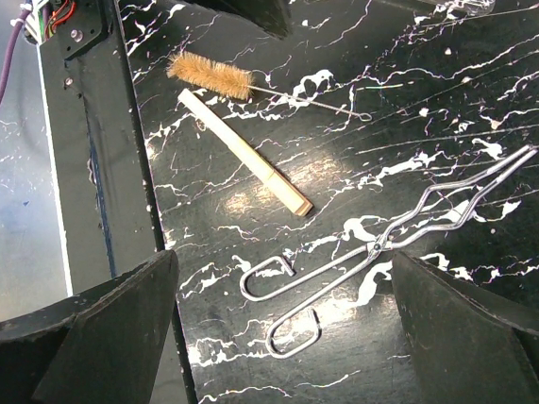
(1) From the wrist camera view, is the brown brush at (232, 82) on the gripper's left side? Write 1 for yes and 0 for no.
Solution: 1
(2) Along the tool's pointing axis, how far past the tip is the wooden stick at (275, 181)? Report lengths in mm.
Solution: approx. 130 millimeters
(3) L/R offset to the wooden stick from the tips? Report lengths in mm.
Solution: left: 8 millimeters
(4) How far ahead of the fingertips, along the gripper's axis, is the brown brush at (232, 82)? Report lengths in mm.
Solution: approx. 219 millimeters
